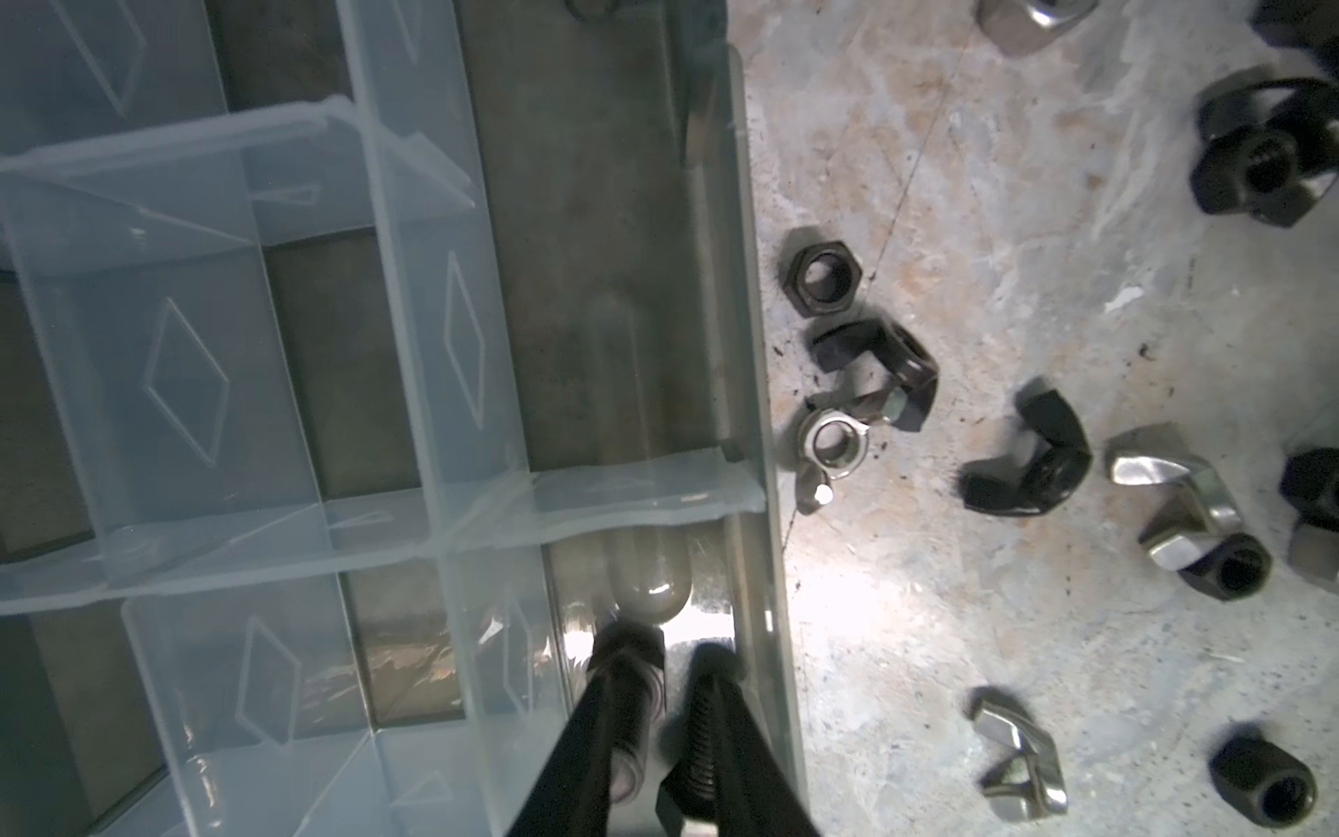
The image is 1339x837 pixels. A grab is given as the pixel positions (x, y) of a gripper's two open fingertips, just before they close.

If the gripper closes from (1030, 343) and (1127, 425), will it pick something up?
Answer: No

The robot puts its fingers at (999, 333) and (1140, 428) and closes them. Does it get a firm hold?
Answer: No

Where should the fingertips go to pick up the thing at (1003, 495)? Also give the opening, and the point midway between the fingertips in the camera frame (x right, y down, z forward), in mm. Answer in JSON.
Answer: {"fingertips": [[948, 411], [1087, 504]], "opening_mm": 51, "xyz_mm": [106, 8, 139]}

